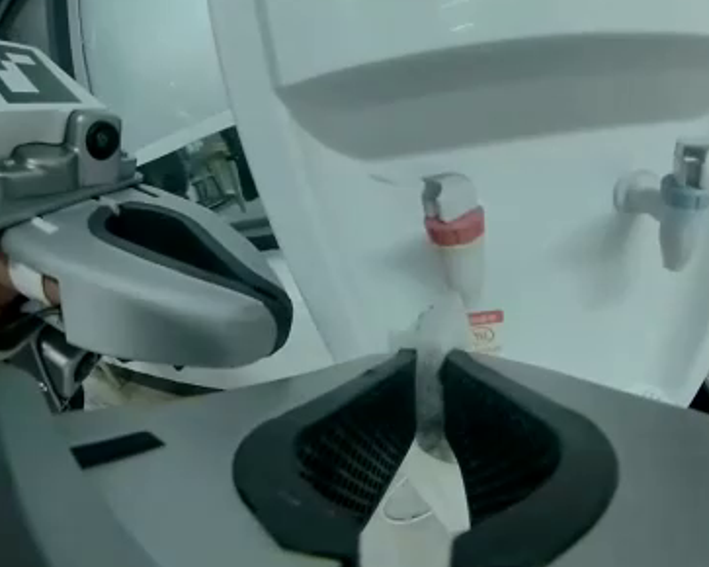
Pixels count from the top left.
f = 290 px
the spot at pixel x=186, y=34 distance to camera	685 mm
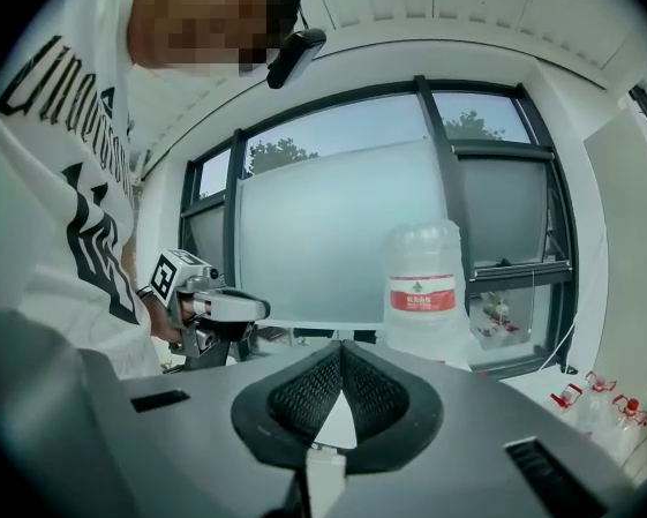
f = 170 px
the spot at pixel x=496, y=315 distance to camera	765 mm
